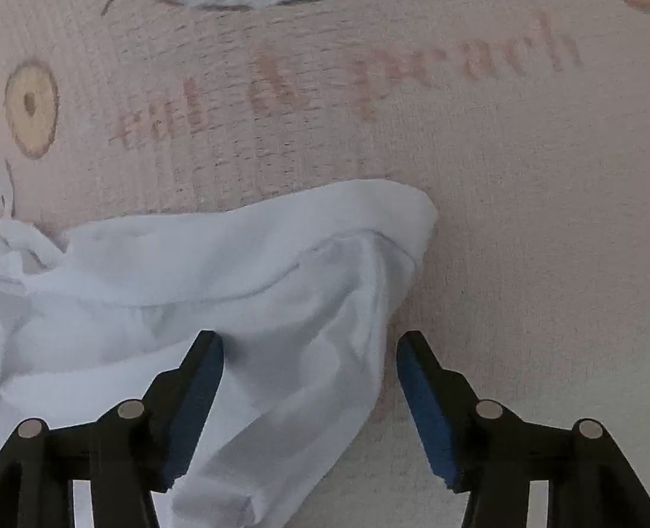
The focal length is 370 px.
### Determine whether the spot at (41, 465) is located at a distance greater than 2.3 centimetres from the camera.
yes

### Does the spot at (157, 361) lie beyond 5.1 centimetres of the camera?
yes

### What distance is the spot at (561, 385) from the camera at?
about 12.8 centimetres

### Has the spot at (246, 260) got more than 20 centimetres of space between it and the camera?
no

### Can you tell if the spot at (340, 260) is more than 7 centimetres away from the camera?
yes

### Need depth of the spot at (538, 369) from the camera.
about 12.7 centimetres

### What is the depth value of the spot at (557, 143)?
about 11.1 centimetres

